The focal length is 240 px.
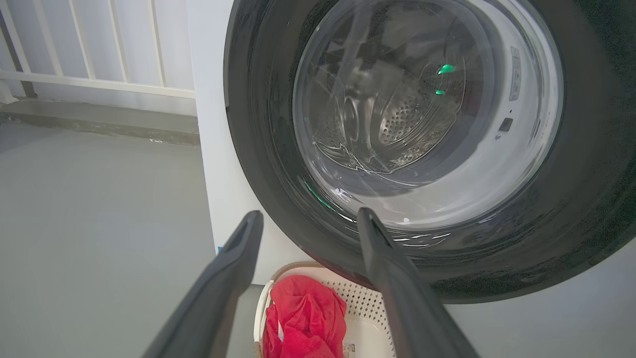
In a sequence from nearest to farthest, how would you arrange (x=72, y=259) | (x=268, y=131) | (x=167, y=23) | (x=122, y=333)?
1. (x=268, y=131)
2. (x=122, y=333)
3. (x=72, y=259)
4. (x=167, y=23)

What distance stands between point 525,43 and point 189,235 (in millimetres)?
794

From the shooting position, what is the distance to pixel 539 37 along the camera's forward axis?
306mm

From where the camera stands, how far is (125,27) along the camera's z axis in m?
0.96

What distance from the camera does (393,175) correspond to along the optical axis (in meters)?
0.43

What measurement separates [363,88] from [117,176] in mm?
924

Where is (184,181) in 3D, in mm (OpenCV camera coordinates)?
(-471, 26, 885)

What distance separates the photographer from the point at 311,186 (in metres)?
0.40

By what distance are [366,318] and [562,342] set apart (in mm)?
472

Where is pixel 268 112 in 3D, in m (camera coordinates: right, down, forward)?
(-0.065, -0.084, 0.338)

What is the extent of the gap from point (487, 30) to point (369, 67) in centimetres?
15.6

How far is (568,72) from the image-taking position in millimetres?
268

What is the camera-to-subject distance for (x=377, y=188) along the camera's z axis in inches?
17.40

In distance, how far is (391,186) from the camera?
0.44 metres

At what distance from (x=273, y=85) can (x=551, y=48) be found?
0.36 metres

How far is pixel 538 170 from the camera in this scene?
342 mm

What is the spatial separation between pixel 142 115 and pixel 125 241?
79.3 centimetres

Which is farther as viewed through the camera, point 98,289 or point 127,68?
point 127,68

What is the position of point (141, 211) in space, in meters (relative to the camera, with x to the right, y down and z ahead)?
(-0.517, 0.112, 0.728)

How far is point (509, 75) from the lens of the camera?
1.101 feet

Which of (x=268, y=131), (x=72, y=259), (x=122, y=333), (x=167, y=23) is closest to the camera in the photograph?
(x=268, y=131)

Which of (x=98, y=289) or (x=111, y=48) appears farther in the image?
(x=111, y=48)
